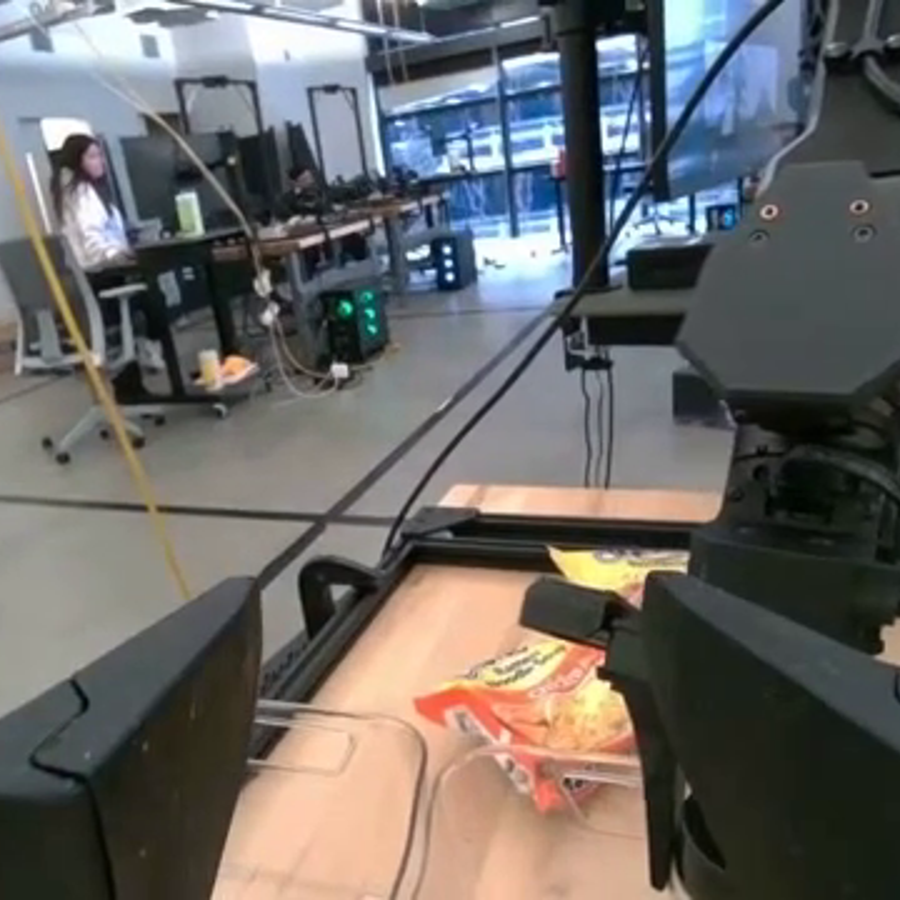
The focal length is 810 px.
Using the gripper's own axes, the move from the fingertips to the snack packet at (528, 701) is 80 millimetres right, 236 millimetres down and 295 millimetres forward.
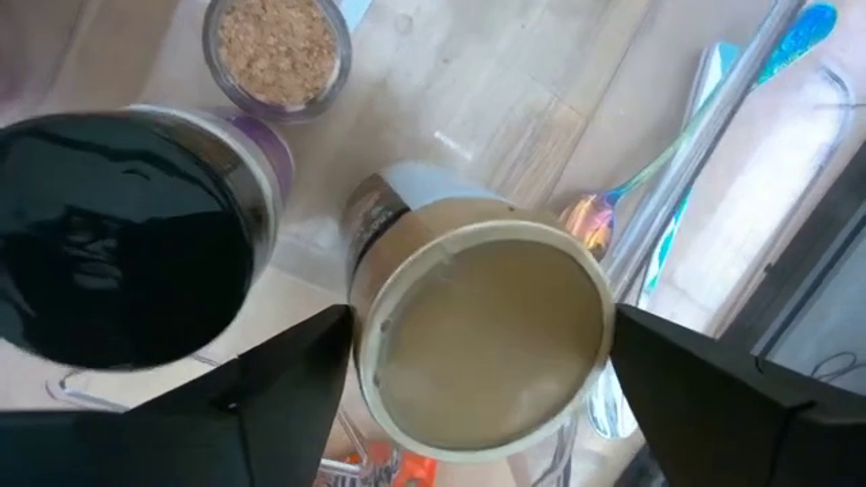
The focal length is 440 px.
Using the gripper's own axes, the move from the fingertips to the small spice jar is 53 millimetres left, 48 millimetres up and 30 millimetres forward.
